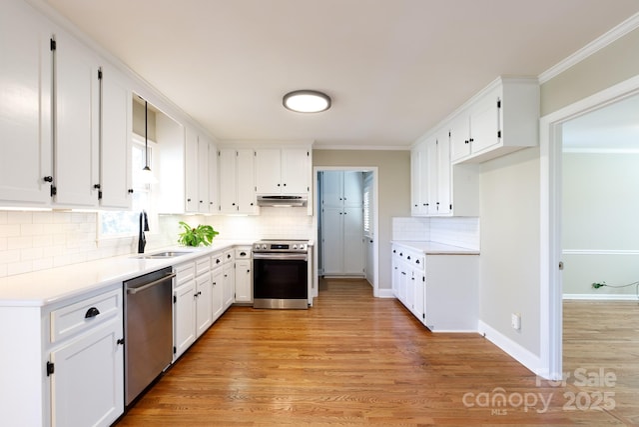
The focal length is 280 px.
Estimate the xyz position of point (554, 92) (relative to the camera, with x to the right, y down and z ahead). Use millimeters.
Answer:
(1868, -960, 2232)

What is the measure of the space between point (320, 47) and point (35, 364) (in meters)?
2.31

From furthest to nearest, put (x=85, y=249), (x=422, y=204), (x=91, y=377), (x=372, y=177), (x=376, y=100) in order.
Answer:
(x=372, y=177) > (x=422, y=204) > (x=376, y=100) > (x=85, y=249) > (x=91, y=377)

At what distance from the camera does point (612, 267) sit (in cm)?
436

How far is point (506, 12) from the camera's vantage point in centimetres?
158

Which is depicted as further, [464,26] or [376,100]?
[376,100]

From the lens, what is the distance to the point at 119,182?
7.00 feet

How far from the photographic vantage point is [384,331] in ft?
10.6

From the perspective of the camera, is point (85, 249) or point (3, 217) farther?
point (85, 249)

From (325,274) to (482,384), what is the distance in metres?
4.08

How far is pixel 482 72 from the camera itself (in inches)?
89.4

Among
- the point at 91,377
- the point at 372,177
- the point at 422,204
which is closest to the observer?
the point at 91,377

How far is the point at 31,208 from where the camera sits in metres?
1.49

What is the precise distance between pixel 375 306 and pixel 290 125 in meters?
2.82

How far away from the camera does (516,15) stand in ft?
5.27

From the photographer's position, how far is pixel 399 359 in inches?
102

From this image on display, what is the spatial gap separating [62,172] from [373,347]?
285cm

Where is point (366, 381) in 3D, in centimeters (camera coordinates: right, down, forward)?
(38, 133, 223)

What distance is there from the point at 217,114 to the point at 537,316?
12.1 feet

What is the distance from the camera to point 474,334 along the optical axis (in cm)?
312

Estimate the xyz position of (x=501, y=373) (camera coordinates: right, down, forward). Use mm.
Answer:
(1514, 1328, 2336)

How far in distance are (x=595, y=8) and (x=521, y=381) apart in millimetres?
2552

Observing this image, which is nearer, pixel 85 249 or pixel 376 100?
pixel 85 249
